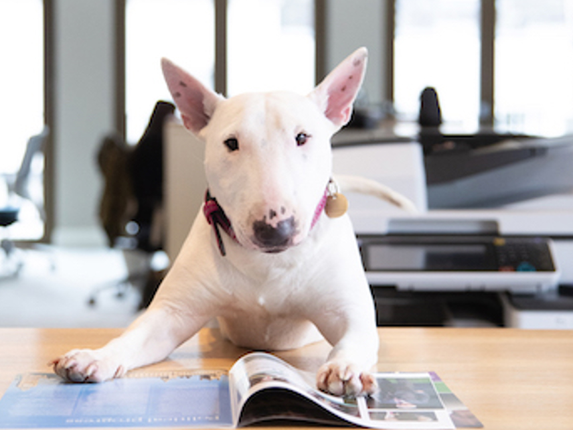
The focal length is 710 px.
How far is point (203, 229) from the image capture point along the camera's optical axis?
3.04ft

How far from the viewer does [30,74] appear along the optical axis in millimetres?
6936

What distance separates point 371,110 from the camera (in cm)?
436

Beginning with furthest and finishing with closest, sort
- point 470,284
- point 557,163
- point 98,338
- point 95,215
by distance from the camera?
point 95,215 > point 557,163 > point 470,284 > point 98,338

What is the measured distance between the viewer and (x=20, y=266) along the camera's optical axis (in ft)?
18.0

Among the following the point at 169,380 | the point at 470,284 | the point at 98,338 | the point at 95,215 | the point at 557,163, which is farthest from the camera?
the point at 95,215

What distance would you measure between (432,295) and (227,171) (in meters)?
0.79

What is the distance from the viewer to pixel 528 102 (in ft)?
24.0

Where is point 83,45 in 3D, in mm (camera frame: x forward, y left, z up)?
(6774, 1969, 1644)

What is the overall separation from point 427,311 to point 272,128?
0.78m

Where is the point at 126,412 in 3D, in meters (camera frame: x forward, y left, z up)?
(0.73, 0.17, -0.20)

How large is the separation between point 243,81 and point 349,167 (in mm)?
5746

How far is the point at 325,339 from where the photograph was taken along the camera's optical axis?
37.5 inches

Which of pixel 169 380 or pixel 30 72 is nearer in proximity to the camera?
pixel 169 380

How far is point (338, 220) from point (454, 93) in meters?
6.72

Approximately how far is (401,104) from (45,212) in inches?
148

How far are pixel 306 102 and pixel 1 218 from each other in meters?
4.86

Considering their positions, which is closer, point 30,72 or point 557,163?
point 557,163

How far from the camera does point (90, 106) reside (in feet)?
22.4

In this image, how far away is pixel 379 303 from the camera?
4.71ft

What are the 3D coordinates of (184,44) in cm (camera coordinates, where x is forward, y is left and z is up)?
(708, 103, 172)

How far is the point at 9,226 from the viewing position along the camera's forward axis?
5360mm
